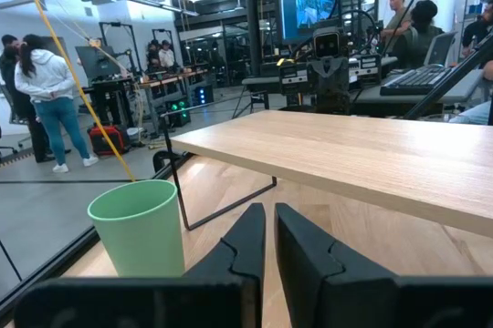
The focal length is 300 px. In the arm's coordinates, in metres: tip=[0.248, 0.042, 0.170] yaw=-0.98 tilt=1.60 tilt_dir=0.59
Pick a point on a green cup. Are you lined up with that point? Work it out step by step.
Green cup: pixel (155, 245)
Spot straight below the gripper: (278, 306)
Error right in the image ≈ -0.105 m
Error up in the image ≈ 0.143 m
Image right, in the arm's axes = (cos(yaw), sin(yaw)) = (cos(-0.98), sin(-0.98)) = (0.557, -0.830)
Image up, in the arm's axes = (-sin(yaw), cos(yaw)) = (0.830, 0.557)
Move = error right × image right + error up × image up = -0.105 × (0.557, -0.830) + 0.143 × (0.830, 0.557) = (0.060, 0.167) m
Goal = tip + move = (0.248, 0.042) + (0.060, 0.167) = (0.308, 0.209) m
Distance to move = √(0.060² + 0.167²) = 0.177 m
Lined up (within 0.02 m)? 0.177 ≥ 0.02, so no
